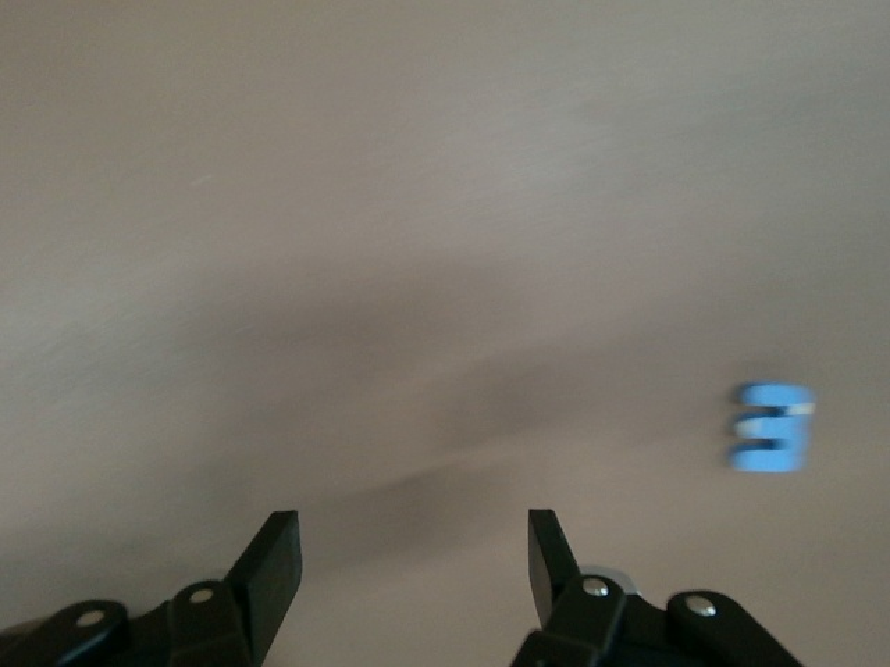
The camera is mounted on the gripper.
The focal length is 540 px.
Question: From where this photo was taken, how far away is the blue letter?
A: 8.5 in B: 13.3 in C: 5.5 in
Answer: A

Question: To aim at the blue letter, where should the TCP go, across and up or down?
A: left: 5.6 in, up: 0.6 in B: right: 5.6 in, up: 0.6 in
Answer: B

